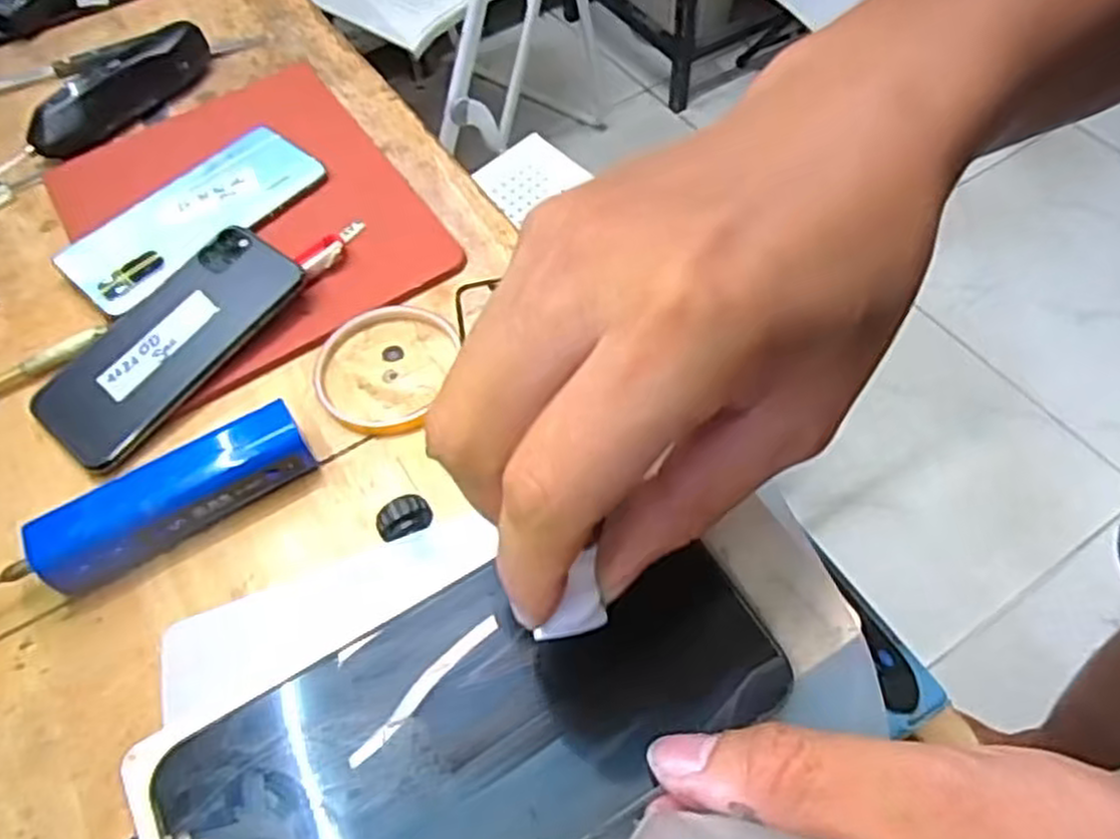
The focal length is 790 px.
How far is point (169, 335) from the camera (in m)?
0.44
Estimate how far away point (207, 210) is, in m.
0.50
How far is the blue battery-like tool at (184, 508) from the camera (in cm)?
39.0
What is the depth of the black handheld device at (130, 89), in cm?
56.3
